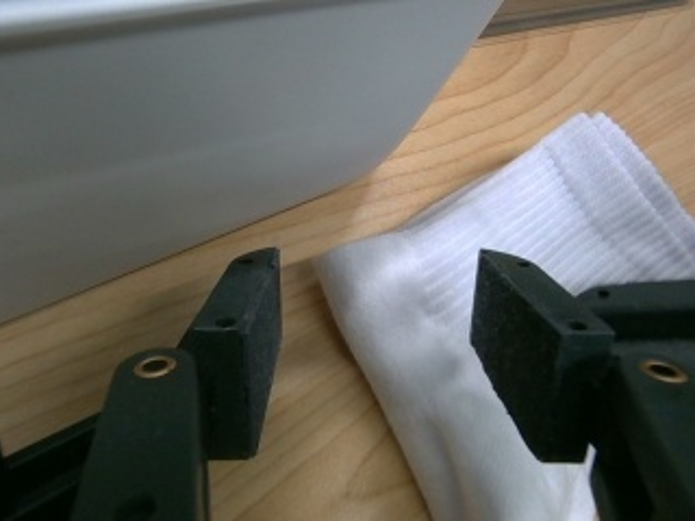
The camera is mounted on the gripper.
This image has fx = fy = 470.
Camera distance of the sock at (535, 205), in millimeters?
176

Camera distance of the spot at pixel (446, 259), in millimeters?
141

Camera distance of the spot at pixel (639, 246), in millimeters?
182

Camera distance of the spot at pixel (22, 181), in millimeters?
63

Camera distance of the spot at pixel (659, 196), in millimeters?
188

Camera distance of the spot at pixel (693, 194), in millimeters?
229

